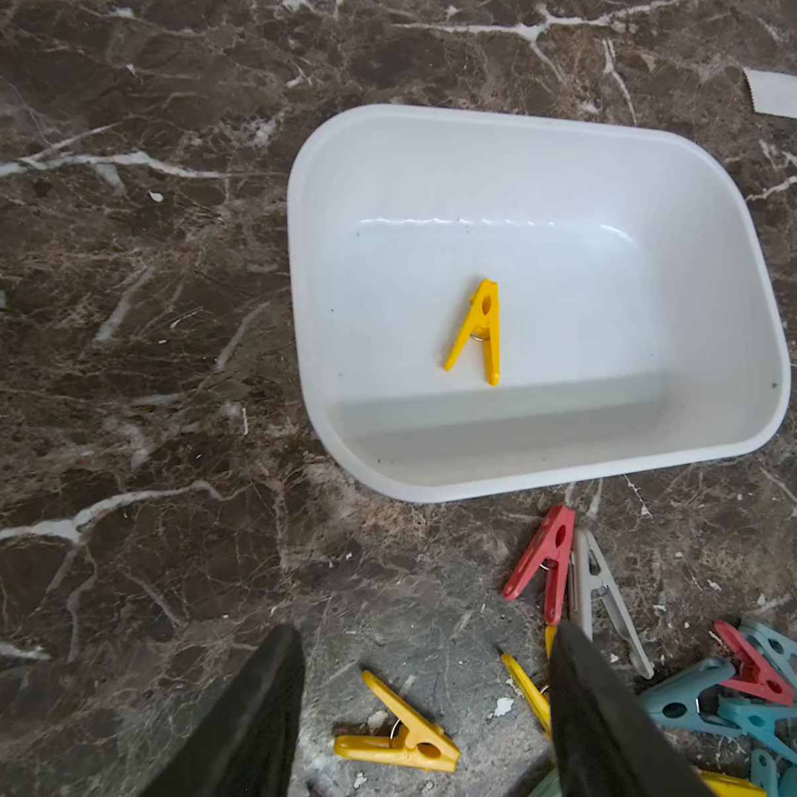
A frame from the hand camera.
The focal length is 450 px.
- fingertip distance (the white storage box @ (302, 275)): 13.0 cm
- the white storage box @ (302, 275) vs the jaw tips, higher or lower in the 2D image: higher
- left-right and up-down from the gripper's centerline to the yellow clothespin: left 0.8 cm, down 12.8 cm
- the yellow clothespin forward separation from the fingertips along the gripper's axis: 5.1 cm
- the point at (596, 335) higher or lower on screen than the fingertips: higher
